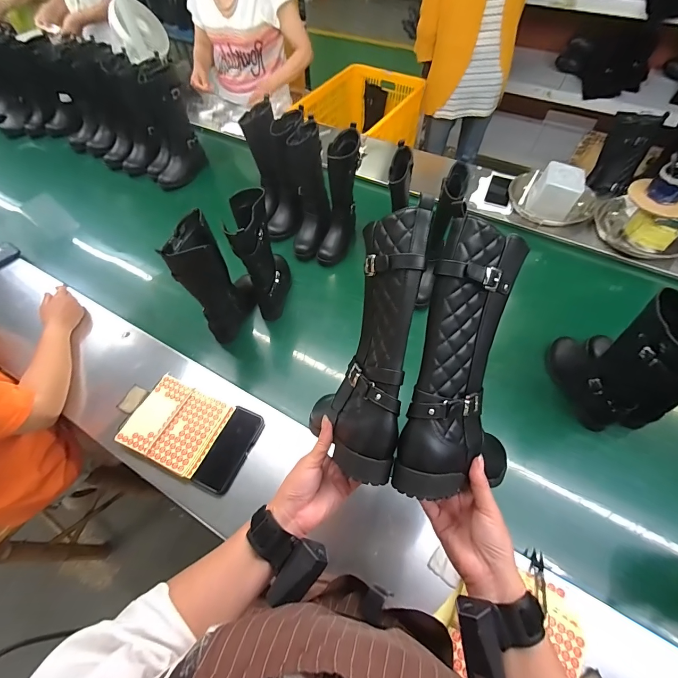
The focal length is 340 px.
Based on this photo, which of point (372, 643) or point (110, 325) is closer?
point (372, 643)

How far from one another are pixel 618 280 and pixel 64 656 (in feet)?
4.71

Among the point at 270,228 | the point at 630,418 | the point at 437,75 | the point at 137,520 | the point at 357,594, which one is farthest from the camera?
the point at 437,75

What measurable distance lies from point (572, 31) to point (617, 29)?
0.798 ft

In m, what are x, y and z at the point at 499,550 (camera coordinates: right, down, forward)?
(0.166, 0.219, 0.353)

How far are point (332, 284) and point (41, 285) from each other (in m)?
0.94

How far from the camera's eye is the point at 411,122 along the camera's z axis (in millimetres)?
1653

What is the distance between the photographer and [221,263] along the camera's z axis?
0.75 meters

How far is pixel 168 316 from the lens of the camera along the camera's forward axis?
231.3 cm

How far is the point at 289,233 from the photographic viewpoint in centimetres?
106.6

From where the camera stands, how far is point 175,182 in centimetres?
123.5

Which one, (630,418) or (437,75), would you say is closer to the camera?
(630,418)

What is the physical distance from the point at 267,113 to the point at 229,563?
1.03m

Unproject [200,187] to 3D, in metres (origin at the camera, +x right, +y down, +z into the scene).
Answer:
(-0.559, -0.611, 1.366)

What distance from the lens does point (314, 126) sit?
34.48 inches

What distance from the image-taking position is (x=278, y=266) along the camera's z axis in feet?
2.92

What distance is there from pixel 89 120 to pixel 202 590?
1.73 meters

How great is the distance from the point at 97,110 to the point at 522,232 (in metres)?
1.63

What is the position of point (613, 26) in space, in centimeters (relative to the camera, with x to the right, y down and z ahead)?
(129.8, -147.5, 160.3)

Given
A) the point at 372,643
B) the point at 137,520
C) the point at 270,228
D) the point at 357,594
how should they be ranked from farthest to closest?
the point at 137,520, the point at 270,228, the point at 357,594, the point at 372,643

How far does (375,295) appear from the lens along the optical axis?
0.40m

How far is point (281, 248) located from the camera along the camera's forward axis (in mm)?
1047

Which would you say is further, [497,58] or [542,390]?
[497,58]
